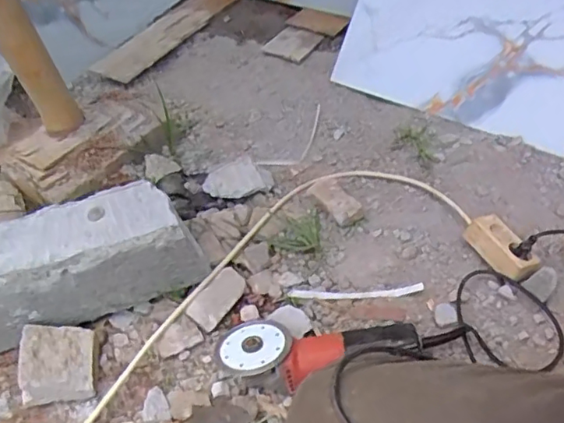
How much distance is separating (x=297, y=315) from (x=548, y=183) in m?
0.519

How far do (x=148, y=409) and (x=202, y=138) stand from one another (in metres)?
0.566

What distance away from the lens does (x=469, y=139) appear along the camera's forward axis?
1.119 metres

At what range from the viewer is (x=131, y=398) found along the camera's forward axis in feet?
2.764

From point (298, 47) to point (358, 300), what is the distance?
75.7 cm

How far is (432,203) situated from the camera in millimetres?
1027

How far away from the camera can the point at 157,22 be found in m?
1.495

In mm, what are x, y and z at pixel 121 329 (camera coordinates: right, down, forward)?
(-249, 184, 896)

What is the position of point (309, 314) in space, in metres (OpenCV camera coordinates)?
(0.042, 0.157, 0.885)

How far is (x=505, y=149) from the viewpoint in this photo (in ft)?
3.575

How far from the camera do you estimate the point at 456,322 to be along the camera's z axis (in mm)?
853

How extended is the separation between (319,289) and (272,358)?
0.583 ft

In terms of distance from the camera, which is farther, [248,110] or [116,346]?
[248,110]

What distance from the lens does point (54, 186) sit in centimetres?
100.7

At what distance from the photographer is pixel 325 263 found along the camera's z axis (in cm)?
95.9

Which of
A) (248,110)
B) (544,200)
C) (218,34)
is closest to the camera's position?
(544,200)

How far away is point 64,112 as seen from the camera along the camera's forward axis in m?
1.060

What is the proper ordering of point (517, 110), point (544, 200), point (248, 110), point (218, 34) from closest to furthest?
point (544, 200)
point (517, 110)
point (248, 110)
point (218, 34)

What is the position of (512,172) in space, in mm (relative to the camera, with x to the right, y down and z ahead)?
(420, -71, 1054)

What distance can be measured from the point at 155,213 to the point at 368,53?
2.255ft

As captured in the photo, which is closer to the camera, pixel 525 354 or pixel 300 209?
pixel 525 354

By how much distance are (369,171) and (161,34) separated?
0.696 meters

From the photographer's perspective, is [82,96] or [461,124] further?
[82,96]
